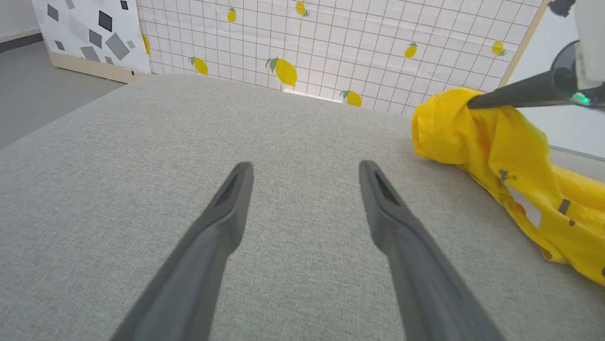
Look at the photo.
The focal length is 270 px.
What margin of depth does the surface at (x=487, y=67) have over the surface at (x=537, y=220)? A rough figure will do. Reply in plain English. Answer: 0.54 m.
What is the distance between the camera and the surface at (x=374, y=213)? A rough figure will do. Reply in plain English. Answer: Somewhere near 0.09 m.
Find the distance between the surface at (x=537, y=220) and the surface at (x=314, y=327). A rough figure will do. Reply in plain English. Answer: approx 0.22 m
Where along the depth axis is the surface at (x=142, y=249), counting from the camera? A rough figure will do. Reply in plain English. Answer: Looks like 0.20 m.
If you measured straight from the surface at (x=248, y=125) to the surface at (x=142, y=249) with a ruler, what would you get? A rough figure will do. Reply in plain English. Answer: Looks like 0.19 m.
